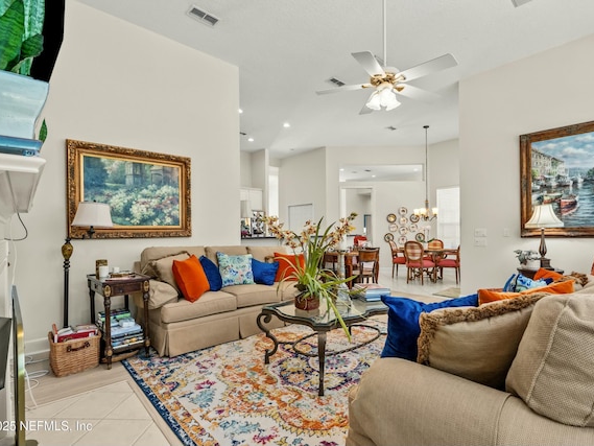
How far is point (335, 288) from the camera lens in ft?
8.86

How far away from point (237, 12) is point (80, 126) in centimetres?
189

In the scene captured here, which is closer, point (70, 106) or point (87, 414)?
point (87, 414)

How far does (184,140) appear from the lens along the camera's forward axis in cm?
398

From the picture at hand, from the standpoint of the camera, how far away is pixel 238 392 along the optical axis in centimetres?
231

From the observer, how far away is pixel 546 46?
11.9ft

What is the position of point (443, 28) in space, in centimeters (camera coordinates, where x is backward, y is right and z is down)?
(-335, 155, -205)

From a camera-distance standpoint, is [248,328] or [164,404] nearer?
[164,404]

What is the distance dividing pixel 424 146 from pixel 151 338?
7549 mm

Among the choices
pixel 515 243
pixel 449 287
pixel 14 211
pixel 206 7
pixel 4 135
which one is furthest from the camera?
pixel 449 287

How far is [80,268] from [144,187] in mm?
1019

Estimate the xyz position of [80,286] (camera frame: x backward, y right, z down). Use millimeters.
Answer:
(-3210, -2066, 611)

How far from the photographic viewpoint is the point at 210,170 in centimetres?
423

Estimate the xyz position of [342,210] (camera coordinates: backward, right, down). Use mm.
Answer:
(-8971, 1296, -349)

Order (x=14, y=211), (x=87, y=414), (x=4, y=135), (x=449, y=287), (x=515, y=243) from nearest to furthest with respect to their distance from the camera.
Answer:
(x=4, y=135)
(x=14, y=211)
(x=87, y=414)
(x=515, y=243)
(x=449, y=287)

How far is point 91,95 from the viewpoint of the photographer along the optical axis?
330 cm

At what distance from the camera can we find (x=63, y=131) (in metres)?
3.13

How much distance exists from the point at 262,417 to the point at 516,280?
69.4 inches

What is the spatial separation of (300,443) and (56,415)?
157 cm

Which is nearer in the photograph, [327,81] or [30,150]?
[30,150]

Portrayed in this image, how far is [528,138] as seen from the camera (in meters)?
3.85

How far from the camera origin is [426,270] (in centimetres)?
768

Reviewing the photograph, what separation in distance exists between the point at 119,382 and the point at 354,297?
201 cm
